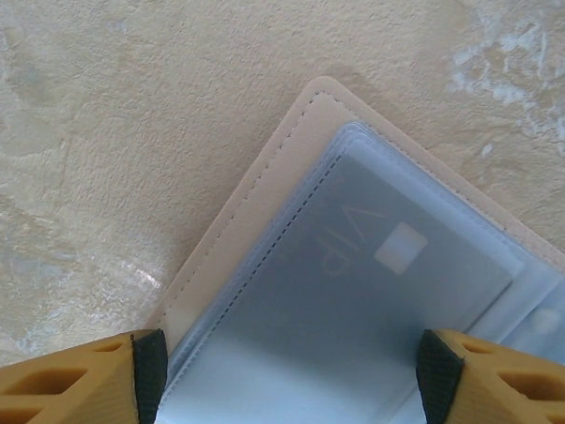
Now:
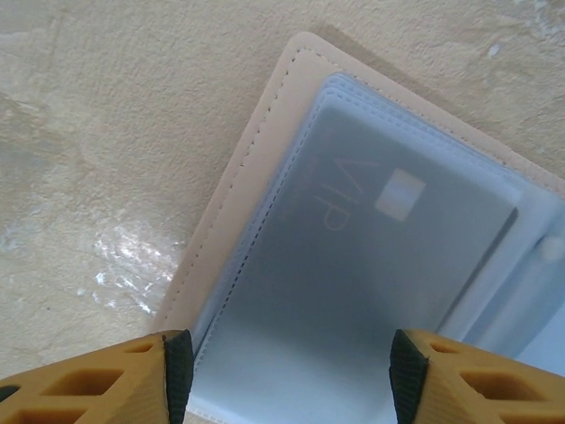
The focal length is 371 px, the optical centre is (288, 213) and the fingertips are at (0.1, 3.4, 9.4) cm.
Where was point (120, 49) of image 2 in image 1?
[126, 164]
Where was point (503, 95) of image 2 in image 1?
[500, 190]
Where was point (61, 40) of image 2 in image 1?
[71, 159]
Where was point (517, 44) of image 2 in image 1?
[510, 142]
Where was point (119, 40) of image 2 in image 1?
[125, 156]
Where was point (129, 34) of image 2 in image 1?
[134, 150]
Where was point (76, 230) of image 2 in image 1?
[93, 331]
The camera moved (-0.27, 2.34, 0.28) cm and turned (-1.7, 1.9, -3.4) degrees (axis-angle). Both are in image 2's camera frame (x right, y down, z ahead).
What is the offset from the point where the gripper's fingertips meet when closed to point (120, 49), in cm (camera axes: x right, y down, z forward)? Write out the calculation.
Same point in image 1: (126, 164)
Lens distortion: small
Corrected for the turn = (126, 164) rotated by (1.7, -1.9, 3.4) degrees = (114, 142)
Parallax in y = 142 - 49 = 93 px
Pixels from centre = 142 - 213 = -71 px
Depth = (focal length * move down - pixels from centre * move ahead) / parallax = (371 * 2.34 - (-71) * 0.28) / 93 = (868.14 - (-19.88)) / 93 = 888.02 / 93 = 9.5 cm
Right of the camera = (x - centre x) * depth / focal length = (120 - 288) * 9.5 / 371 = -4.3 cm
Down from the camera = (y - centre y) * depth / focal length = (49 - 213) * 9.5 / 371 = -4.2 cm
Offset = (right, down, depth) - fingertips = (-4.3, -4.2, 9.5) - (0.1, 3.4, 9.4) = (-4.4, -7.6, 0.1) cm
Between the fingers? no
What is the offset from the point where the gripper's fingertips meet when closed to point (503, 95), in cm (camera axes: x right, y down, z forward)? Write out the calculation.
Same point in image 1: (500, 190)
Lens distortion: small
Corrected for the turn = (500, 190) rotated by (1.7, -1.9, 3.4) degrees = (486, 192)
Parallax in y = 192 - 95 = 97 px
Pixels from centre = 192 - 213 = -21 px
Depth = (focal length * move down - pixels from centre * move ahead) / parallax = (371 * 2.34 - (-21) * 0.28) / 97 = (868.14 - (-5.88)) / 97 = 874.02 / 97 = 9.0 cm
Right of the camera = (x - centre x) * depth / focal length = (503 - 288) * 9.0 / 371 = 5.2 cm
Down from the camera = (y - centre y) * depth / focal length = (95 - 213) * 9.0 / 371 = -2.9 cm
Offset = (right, down, depth) - fingertips = (5.2, -2.9, 9.0) - (0.1, 3.4, 9.4) = (5.1, -6.3, -0.4) cm
Between the fingers? no
